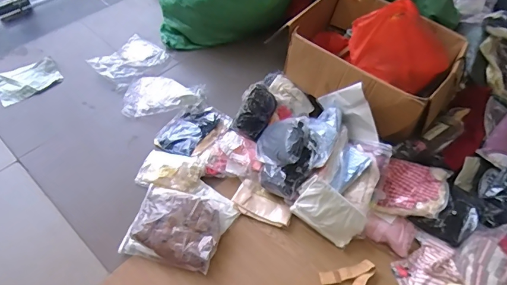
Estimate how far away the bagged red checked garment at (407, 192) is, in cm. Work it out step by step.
Edge pixels: (381, 184), (448, 199)
Physical span ≈ 23.0 cm
Span in the image = √((448 − 381)² + (199 − 184)²) = 69 px
Focal length ≈ 380 px
Distance = focal length × physical span ÷ span in the image = 380 × 23.0 ÷ 69 = 126.7 cm
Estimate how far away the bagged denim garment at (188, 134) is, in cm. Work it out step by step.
Edge pixels: (162, 151), (216, 109)
Physical span ≈ 26.3 cm
Span in the image = √((216 − 162)² + (151 − 109)²) = 68 px
Distance = focal length × physical span ÷ span in the image = 380 × 26.3 ÷ 68 = 147.0 cm
